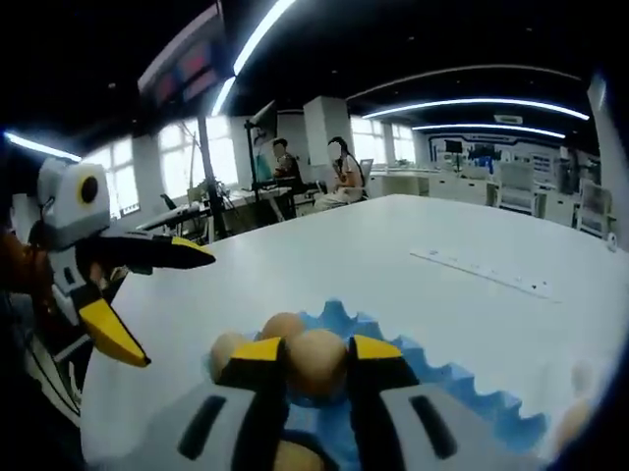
**Range to the spot at pixel <332, 376>? Report lengths in inches.**
3.6

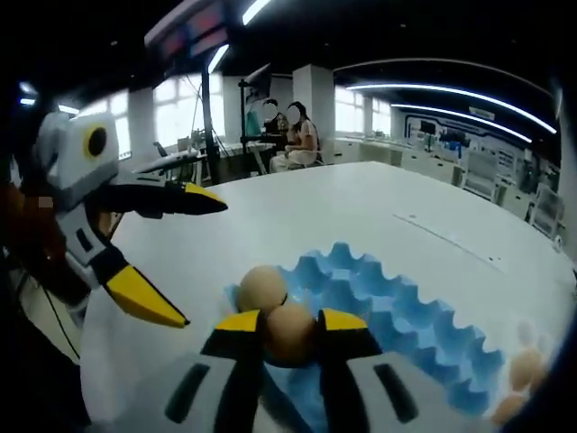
**Range to the spot at pixel <215, 74>? Report lengths in inches.**
121.3

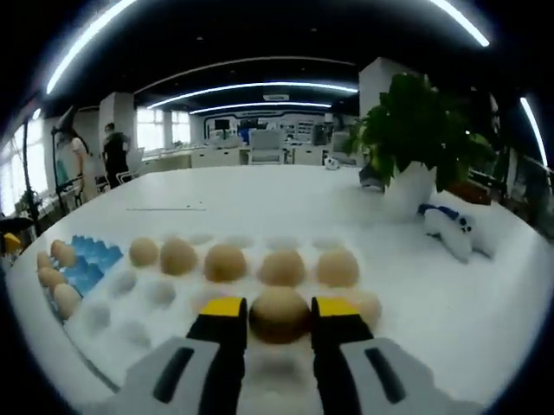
**Range to the spot at pixel <421, 178>? Report lengths in inches.**
11.9

